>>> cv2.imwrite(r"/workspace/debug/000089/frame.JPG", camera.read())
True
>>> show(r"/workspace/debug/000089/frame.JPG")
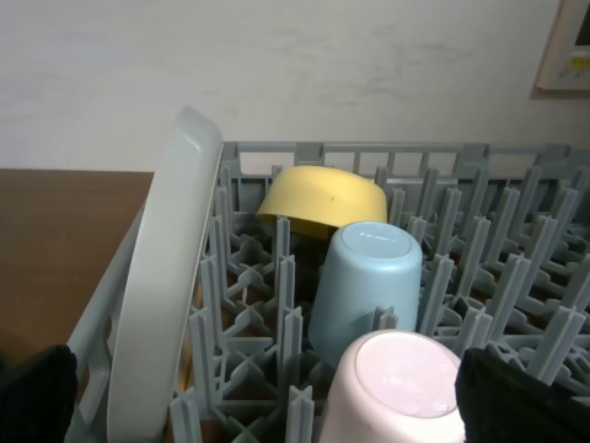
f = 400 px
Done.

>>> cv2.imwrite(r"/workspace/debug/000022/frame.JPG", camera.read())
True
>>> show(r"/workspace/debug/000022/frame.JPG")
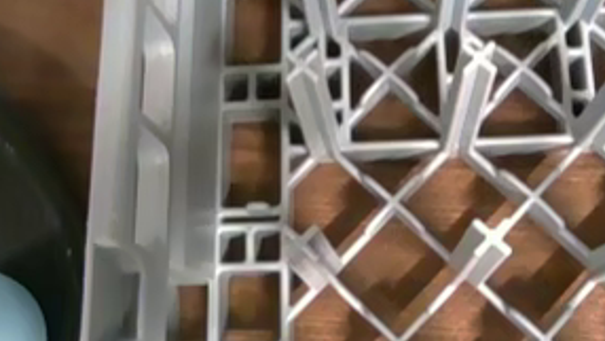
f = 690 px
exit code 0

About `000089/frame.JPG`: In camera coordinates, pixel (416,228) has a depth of 347 mm.
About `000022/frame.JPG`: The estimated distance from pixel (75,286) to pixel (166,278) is 80 mm.
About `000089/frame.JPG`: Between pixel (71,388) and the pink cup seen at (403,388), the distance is 125 mm.
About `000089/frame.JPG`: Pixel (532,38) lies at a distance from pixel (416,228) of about 378 mm.
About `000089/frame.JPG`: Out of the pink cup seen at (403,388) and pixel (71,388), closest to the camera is pixel (71,388).
